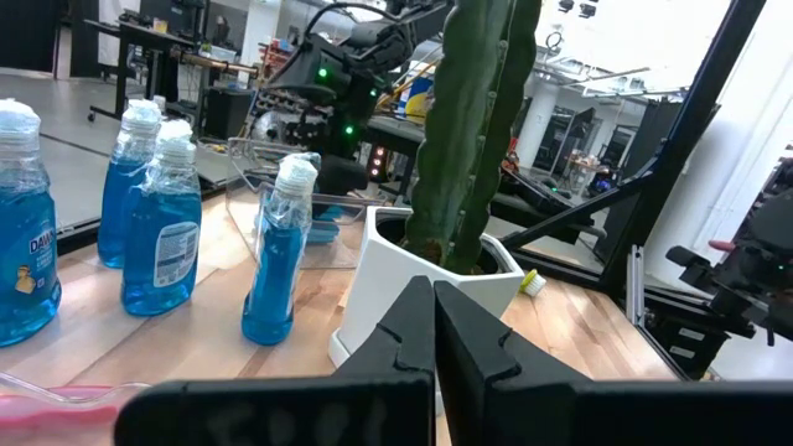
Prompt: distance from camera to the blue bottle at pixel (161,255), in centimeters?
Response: 34.5 cm.

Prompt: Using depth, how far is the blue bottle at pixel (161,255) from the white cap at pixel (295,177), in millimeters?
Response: 142 mm.

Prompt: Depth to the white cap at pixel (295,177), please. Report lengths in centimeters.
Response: 31.7 cm.

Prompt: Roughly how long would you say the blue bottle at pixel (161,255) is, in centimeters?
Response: 16.8 cm.

